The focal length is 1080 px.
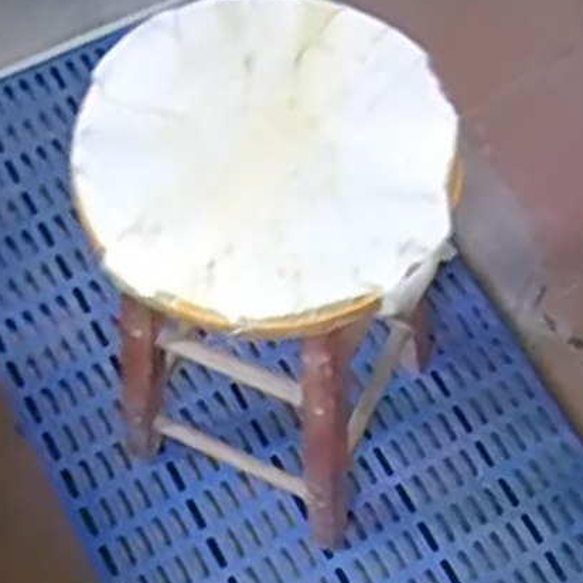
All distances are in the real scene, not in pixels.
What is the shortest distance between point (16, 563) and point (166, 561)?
0.383 metres

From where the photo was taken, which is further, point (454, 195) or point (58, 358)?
point (58, 358)

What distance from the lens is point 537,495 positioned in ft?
4.275

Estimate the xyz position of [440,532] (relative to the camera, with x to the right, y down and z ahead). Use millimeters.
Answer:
(182, 294, 1284)

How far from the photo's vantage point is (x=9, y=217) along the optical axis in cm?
151.3

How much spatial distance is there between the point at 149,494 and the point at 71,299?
28.6 cm

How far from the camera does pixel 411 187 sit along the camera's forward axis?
0.797 metres

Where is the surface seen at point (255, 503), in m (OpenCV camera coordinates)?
(-0.045, 0.261, 1.314)

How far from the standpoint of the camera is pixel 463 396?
1.367 meters

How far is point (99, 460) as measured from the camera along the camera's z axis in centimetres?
135.1

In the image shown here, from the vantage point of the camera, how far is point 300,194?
0.801 meters

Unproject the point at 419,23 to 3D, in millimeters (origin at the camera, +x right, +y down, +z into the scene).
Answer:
(219, -452, 1865)

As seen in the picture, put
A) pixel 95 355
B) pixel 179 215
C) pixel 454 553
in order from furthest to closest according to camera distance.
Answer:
pixel 95 355 > pixel 454 553 > pixel 179 215

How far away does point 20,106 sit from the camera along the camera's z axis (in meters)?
1.600

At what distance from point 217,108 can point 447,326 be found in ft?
2.200

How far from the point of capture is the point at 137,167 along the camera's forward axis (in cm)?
79.8

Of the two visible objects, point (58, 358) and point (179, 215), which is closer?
point (179, 215)

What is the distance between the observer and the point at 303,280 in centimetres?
77.8

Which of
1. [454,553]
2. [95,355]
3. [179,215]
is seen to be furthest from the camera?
[95,355]

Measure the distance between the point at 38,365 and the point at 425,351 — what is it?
499 mm

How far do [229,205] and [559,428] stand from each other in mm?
714

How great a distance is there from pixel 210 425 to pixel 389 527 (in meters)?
0.263
